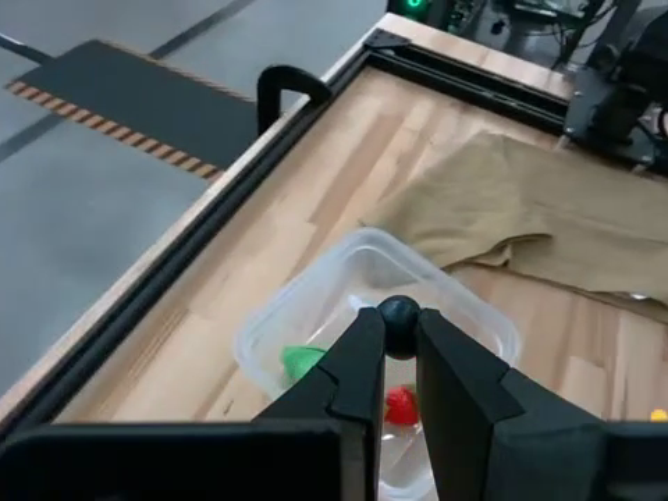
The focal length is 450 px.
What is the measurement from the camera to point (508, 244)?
479 millimetres

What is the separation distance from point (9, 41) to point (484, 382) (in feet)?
9.043

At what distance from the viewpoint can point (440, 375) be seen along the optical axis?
3.06 inches

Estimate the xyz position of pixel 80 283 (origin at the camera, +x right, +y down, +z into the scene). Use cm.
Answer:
(-76.5, 9.9, 140.9)

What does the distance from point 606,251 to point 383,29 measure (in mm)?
493

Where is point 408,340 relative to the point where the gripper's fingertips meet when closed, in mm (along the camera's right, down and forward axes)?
(0, 1, -5)

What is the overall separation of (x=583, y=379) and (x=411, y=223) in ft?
0.759

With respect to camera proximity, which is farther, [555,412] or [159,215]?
[159,215]

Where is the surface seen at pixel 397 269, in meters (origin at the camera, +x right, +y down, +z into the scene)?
(0.058, 0.017, 0.408)

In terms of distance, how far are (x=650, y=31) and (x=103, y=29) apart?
248.6 cm

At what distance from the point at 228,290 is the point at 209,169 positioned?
1433 millimetres

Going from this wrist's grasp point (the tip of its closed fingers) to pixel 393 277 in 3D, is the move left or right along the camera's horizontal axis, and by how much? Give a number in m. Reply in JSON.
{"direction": "right", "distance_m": 0.038}

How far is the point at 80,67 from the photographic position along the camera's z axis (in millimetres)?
2093

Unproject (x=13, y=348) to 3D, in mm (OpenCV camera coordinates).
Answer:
(-865, 266, 1268)

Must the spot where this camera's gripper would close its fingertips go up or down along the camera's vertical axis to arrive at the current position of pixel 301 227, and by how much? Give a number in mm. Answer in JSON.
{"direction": "up", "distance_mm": 44}

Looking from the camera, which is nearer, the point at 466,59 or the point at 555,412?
the point at 555,412

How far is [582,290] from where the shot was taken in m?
0.464

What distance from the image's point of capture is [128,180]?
1.690 metres

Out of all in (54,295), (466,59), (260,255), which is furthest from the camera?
(54,295)

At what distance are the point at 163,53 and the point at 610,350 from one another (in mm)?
2346

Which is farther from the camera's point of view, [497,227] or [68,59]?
[68,59]

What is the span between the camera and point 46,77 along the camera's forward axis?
2.024 metres

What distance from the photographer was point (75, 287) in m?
1.398

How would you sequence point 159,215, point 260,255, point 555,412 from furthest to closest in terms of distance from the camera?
1. point 159,215
2. point 260,255
3. point 555,412

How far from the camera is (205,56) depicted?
7.355ft

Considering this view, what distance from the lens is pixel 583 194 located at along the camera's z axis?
559 millimetres

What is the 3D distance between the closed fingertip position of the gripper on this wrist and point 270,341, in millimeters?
309
